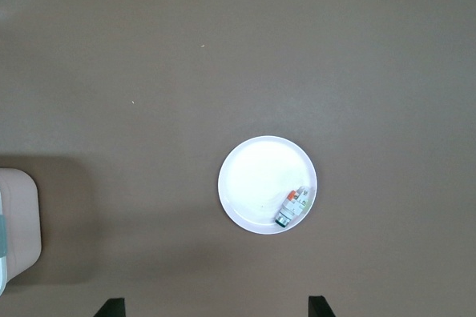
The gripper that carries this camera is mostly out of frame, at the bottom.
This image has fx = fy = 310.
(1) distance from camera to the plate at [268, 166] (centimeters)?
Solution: Approx. 59.2 centimetres
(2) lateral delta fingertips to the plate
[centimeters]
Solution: Right 7.5 centimetres
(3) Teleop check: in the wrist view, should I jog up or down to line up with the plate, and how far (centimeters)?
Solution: Up 5.4 centimetres
